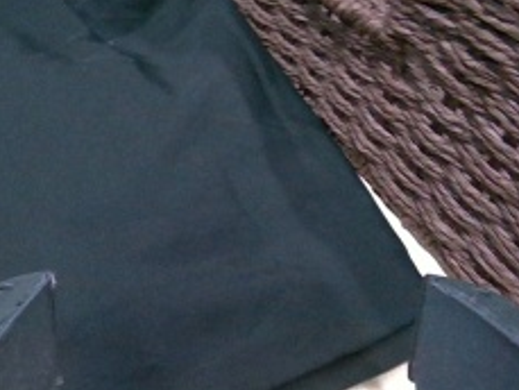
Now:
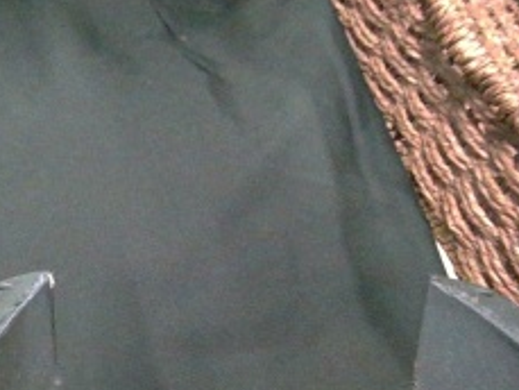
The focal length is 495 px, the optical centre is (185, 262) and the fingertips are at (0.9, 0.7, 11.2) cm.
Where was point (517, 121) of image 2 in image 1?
[382, 35]
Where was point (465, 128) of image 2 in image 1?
[351, 61]
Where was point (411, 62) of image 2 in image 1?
[300, 25]
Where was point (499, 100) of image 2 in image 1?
[368, 27]
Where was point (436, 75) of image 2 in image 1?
[321, 29]
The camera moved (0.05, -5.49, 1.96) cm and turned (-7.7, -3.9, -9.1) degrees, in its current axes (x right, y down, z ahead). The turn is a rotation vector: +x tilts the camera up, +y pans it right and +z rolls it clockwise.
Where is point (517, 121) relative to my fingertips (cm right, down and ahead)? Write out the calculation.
In image 1: (382, 35)
Lens distortion: small
With the camera's turn undone = (382, 35) rotated by (7.7, 3.9, 9.1) degrees = (481, -19)
Disparity in y = -19 − 121 = -140 px
Pixels from centre = -19 − 262 = -281 px
Depth = (focal length × move down − pixels from centre × move ahead) / disparity = (495 × (-5.49) − (-281) × 1.96) / (-140) = (-2717.55 − (-550.76)) / (-140) = -2166.79 / (-140) = 15.5 cm
Right of the camera = (x − centre x) × depth / focal length = (517 − 185) × 15.5 / 495 = 10.4 cm
Down from the camera = (y − centre y) × depth / focal length = (121 − 262) × 15.5 / 495 = -4.4 cm
From the fingertips = (right, down, depth) − fingertips = (10.4, -4.4, 15.5) − (0.9, 0.7, 11.2) = (9.5, -5.1, 4.3) cm
If I closed now, would that point be between the fingertips? no
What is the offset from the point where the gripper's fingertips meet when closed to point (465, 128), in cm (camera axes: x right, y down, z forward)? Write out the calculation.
In image 1: (351, 61)
Lens distortion: small
With the camera's turn undone = (351, 61) rotated by (7.7, 3.9, 9.1) degrees = (440, 7)
Disparity in y = 7 − 128 = -121 px
Pixels from centre = 7 − 262 = -255 px
Depth = (focal length × move down − pixels from centre × move ahead) / disparity = (495 × (-5.49) − (-255) × 1.96) / (-121) = (-2717.55 − (-499.8)) / (-121) = -2217.75 / (-121) = 18.3 cm
Right of the camera ≈ 10.5 cm
Down from the camera ≈ -5.0 cm
From the fingertips = (right, down, depth) − fingertips = (10.5, -5.0, 18.3) − (0.9, 0.7, 11.2) = (9.6, -5.7, 7.1) cm
If I closed now, would that point be between the fingertips? no
